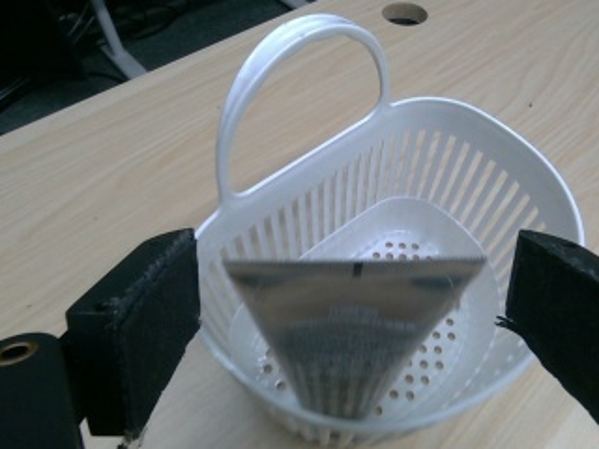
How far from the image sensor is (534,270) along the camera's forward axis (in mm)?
86

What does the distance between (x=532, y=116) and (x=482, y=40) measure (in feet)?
0.389

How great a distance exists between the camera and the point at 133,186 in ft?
1.003

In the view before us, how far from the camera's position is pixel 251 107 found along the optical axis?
353 millimetres

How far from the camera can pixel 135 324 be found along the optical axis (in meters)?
0.069

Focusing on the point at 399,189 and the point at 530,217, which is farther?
the point at 399,189

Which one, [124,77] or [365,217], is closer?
[365,217]

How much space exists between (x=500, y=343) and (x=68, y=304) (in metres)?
0.243

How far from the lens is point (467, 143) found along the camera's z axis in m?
0.201

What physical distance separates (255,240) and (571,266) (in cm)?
13.3

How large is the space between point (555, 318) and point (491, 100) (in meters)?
0.322

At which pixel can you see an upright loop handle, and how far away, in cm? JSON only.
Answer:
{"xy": [296, 30], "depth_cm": 13.2}

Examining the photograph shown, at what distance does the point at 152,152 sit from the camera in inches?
12.82

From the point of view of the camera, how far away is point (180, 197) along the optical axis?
0.977 feet

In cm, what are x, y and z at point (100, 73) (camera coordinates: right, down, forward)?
(-71.8, -54.4, 149.4)

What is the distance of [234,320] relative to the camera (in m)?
0.206

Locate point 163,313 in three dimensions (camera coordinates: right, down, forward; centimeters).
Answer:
(-2.6, 1.7, 8.0)

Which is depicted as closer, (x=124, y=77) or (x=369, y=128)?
(x=369, y=128)
